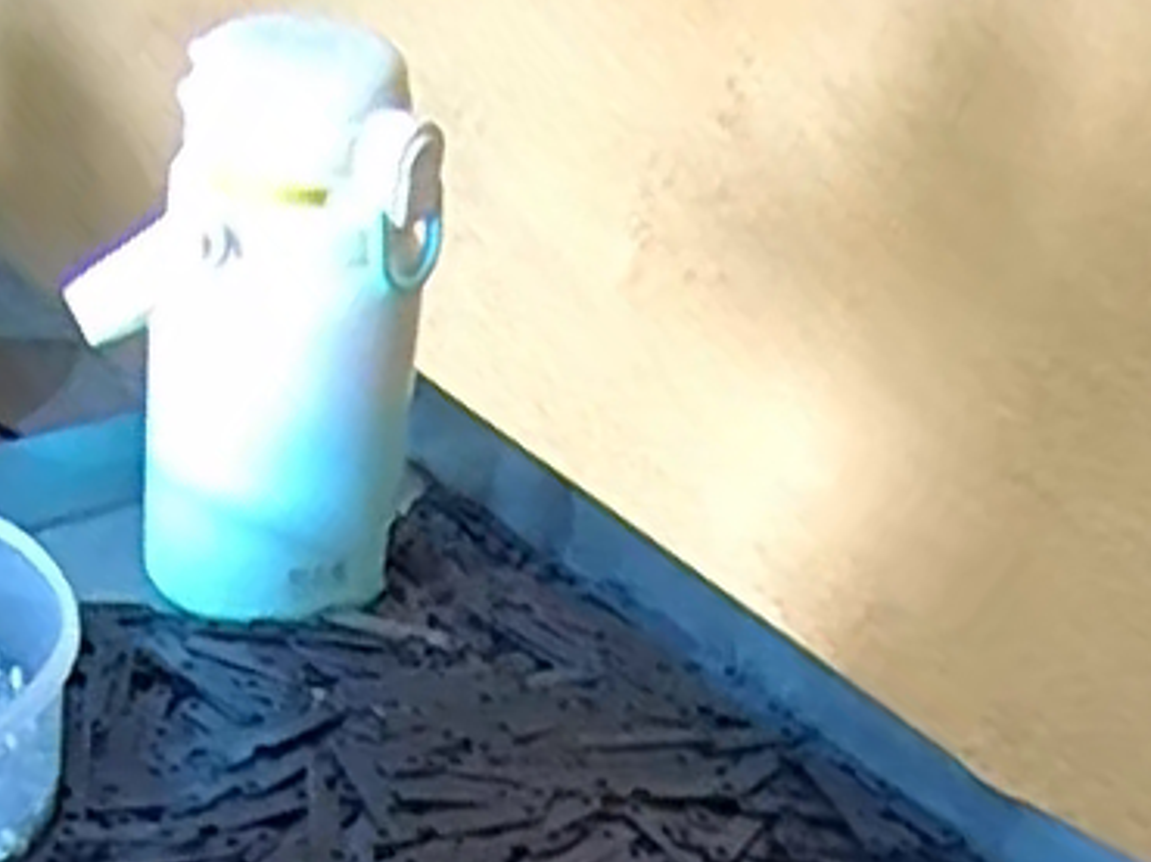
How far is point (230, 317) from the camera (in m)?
0.578
